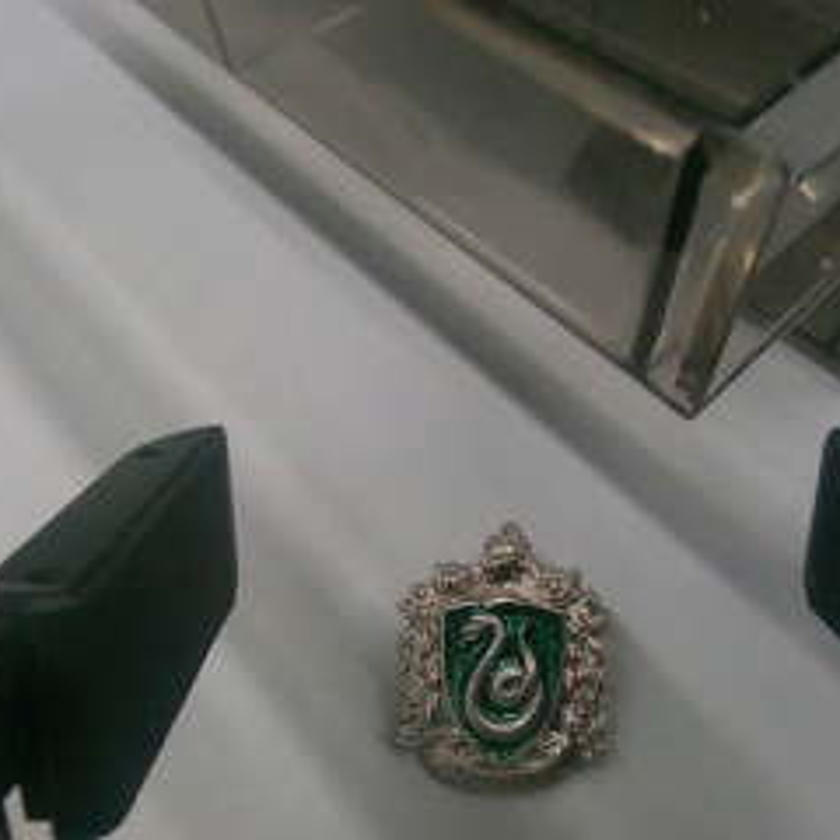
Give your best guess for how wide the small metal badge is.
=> 3.1 centimetres
